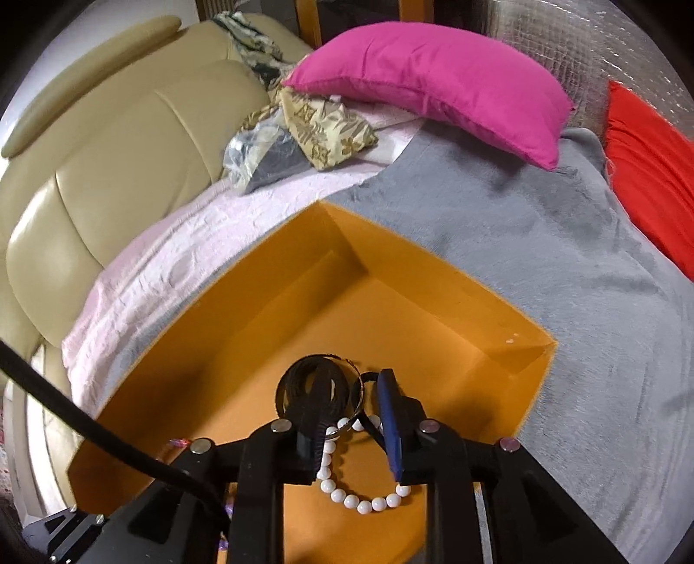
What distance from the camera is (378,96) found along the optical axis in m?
0.27

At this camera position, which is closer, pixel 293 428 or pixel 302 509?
pixel 293 428

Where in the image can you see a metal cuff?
(361,387)

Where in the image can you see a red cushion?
[651, 174]

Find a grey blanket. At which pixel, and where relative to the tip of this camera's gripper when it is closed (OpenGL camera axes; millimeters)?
(542,269), offset (195, 73, -91)

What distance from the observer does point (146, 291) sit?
0.27 m

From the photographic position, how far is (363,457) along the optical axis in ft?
0.50

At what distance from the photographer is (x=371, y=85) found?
9.59 inches

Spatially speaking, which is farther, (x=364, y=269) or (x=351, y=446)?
(x=364, y=269)

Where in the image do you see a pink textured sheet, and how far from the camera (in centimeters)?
(174, 260), 28.2 centimeters

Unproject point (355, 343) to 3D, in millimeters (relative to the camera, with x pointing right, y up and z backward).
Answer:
(3, -28, -197)

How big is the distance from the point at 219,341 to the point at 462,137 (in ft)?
1.23

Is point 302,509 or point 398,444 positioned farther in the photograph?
point 302,509

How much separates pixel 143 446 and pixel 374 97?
0.47m

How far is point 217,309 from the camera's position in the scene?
0.604ft

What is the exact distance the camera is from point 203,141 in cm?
34.7

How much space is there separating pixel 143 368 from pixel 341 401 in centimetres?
14.9

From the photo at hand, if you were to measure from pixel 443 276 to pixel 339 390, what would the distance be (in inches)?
3.81

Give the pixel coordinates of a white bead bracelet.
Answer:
(364,507)

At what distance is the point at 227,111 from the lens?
35.8 centimetres

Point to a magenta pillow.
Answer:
(434,78)

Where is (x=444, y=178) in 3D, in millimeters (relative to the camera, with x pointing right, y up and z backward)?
(117, 159, -293)

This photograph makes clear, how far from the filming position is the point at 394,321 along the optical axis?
0.664 feet
